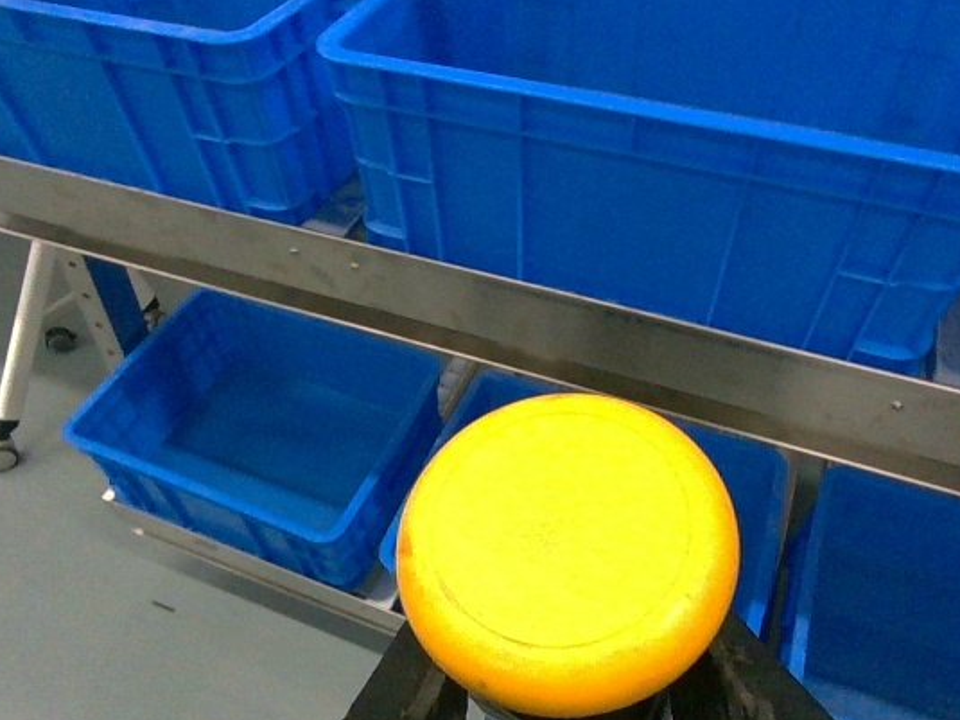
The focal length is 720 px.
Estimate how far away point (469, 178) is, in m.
0.463
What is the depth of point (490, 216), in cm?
48.1
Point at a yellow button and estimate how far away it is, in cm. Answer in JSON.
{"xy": [569, 543], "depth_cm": 7.5}
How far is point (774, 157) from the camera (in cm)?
37.4
